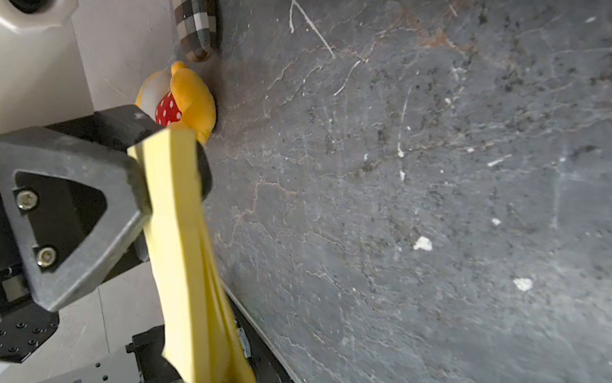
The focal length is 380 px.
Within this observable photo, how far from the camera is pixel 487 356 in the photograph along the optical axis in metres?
0.230

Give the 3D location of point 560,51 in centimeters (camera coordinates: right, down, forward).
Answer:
(9.5, -5.1, 17.8)

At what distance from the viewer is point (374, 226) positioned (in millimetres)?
281

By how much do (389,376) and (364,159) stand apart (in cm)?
14.3

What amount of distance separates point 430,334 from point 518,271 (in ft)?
0.239

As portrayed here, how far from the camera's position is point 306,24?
11.88 inches

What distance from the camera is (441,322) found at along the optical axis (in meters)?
0.251

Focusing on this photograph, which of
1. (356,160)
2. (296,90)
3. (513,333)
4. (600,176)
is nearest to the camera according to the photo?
(600,176)

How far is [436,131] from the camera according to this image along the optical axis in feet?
0.748

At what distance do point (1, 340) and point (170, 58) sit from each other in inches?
21.36

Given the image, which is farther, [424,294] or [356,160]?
[356,160]

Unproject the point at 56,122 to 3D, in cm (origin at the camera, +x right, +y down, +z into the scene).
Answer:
(-10.7, -2.8, 14.4)

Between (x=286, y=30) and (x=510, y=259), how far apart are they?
0.221m

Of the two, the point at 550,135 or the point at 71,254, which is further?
the point at 550,135

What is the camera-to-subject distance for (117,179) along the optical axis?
0.333 ft

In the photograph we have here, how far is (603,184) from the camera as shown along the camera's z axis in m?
0.176

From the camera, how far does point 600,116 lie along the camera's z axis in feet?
0.566

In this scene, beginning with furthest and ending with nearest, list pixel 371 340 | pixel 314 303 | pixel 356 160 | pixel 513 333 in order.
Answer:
pixel 314 303 > pixel 371 340 > pixel 356 160 > pixel 513 333

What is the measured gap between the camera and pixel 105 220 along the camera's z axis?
10.6cm

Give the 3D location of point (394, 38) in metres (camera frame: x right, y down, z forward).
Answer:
(0.047, -0.082, 0.238)

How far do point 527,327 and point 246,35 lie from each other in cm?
31.0

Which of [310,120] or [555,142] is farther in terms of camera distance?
[310,120]

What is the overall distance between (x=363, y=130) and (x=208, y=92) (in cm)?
25.2
